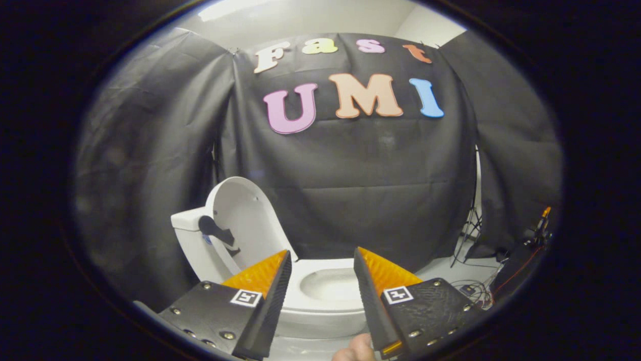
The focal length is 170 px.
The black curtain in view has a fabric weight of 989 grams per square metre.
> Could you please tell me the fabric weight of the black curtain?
989 grams per square metre
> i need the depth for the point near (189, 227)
286 millimetres.
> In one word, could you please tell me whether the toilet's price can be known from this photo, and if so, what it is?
Unknown
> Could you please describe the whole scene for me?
A two-jaw gripper with orange and black fingers reaches toward a white toilet with its lid raised. Black cloth hangs behind it, decorated with colourful letters, and some cables lie on the right. The view is rounded, with dark corners, as if taken through a fisheye lens.
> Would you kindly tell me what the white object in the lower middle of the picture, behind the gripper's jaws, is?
It is a toilet.
